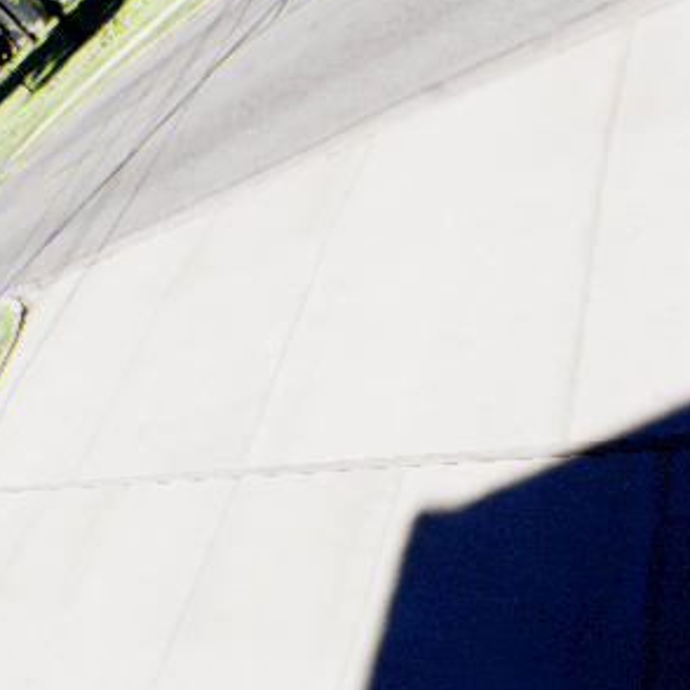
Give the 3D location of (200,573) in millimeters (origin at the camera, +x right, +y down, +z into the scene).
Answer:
(-838, 1304, 4245)

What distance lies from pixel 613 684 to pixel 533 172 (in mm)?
2916

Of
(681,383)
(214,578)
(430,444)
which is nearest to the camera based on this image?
(681,383)

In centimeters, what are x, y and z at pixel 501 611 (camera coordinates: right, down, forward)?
(59, 103, 297)

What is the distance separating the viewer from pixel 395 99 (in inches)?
260

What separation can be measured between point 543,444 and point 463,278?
1.32m

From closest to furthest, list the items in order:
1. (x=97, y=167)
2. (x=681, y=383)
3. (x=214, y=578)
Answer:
(x=681, y=383), (x=214, y=578), (x=97, y=167)

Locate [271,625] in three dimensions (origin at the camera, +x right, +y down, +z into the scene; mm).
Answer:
(-374, 1369, 3663)

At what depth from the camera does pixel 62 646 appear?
4.65 metres

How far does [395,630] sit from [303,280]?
2.91 metres

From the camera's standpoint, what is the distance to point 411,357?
13.9 ft

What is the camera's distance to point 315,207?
6.15 meters

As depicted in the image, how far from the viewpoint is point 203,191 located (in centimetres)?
845

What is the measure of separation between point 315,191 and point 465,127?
4.87 ft

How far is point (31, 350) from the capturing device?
878 cm

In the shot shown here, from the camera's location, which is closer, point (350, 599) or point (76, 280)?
point (350, 599)

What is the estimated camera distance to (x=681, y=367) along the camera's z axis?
3.15m

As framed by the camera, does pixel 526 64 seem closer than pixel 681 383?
No

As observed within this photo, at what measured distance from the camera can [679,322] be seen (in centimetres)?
328

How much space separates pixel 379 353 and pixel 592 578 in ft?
6.38

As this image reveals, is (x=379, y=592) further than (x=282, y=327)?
No

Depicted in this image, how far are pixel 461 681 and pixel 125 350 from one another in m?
4.87

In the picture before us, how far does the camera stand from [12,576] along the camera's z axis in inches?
222
